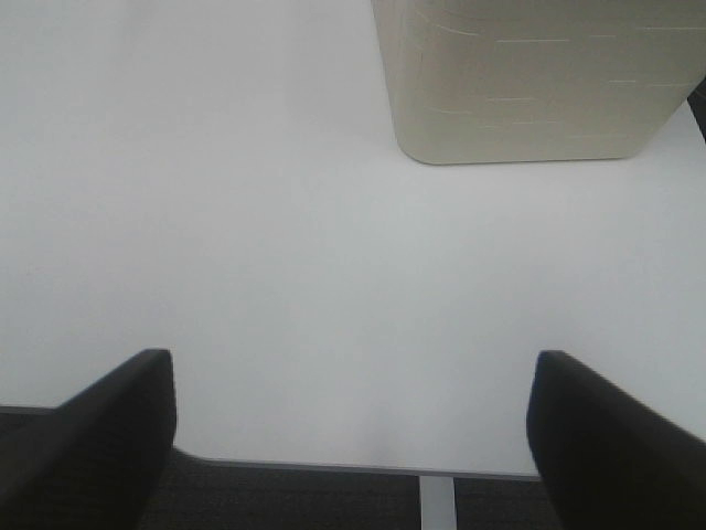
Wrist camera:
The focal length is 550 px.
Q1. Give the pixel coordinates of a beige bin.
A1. (x=528, y=87)

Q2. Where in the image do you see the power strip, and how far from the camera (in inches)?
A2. not in view

